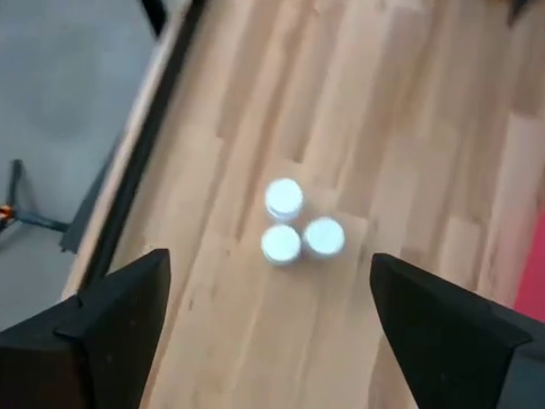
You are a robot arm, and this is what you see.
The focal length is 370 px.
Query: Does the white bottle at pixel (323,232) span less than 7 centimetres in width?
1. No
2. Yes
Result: 2
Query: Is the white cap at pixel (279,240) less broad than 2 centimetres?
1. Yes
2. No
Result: 2
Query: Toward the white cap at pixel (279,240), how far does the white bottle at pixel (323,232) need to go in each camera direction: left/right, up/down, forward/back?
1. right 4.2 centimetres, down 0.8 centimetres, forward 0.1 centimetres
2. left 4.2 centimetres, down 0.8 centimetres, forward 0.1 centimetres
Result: 2
